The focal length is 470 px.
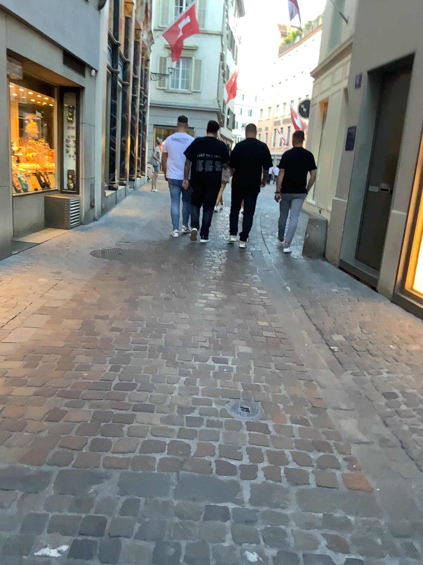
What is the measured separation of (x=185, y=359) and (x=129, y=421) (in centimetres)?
80

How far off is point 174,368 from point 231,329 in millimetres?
829

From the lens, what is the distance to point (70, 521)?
1638 millimetres

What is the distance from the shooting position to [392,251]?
15.1ft

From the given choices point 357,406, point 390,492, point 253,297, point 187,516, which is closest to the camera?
point 187,516

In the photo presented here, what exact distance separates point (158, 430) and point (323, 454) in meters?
0.77

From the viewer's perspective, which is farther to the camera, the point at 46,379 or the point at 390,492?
the point at 46,379

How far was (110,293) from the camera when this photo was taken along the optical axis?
4.28 meters

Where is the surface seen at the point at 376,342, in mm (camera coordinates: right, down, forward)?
(1242, 491, 3508)

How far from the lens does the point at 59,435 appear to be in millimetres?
2123

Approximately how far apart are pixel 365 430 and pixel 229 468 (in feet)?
2.69

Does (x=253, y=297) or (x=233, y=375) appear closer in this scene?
(x=233, y=375)

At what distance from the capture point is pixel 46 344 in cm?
309

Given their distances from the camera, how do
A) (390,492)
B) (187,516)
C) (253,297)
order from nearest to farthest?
(187,516) → (390,492) → (253,297)

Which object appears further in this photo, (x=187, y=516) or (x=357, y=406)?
(x=357, y=406)

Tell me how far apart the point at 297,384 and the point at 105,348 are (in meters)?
1.25

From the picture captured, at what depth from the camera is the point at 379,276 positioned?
482cm

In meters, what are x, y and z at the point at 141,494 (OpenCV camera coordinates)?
(-0.27, 0.83, 1.79)

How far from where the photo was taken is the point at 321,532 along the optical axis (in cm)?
168

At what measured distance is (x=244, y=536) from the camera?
162 cm

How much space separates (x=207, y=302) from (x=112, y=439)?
2.17 m

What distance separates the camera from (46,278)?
473 centimetres

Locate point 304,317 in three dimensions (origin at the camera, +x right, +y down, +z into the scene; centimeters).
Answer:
(79, 35, 399)
